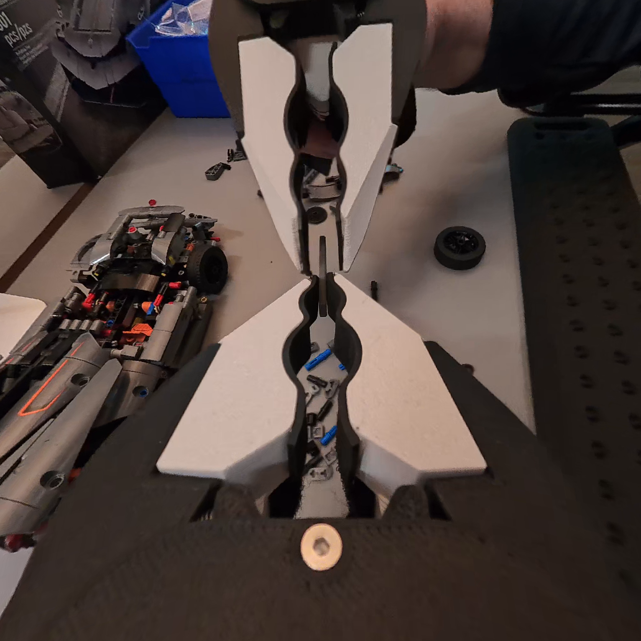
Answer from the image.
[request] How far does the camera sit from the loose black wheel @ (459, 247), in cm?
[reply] 29.8 centimeters.
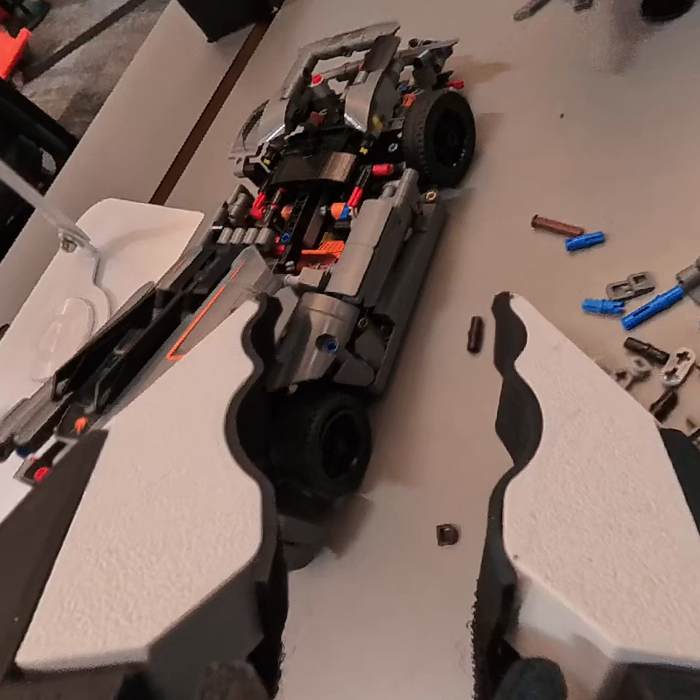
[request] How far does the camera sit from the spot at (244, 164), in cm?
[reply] 32.0 centimeters.
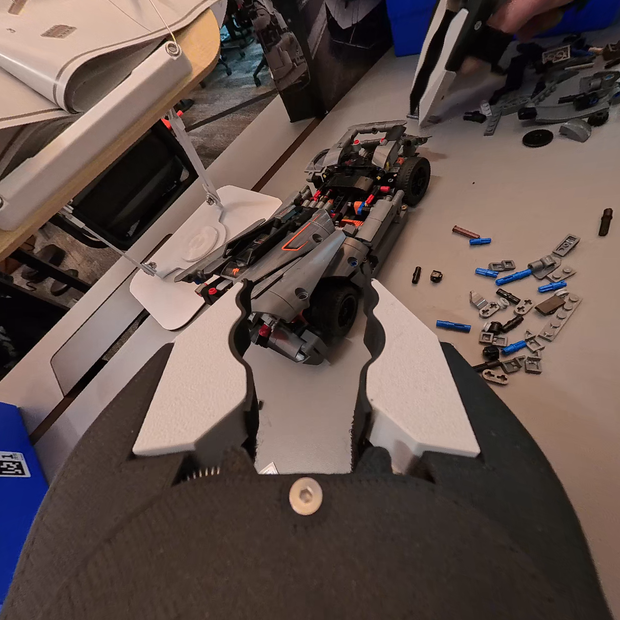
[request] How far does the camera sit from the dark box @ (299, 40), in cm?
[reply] 36.7 centimeters.
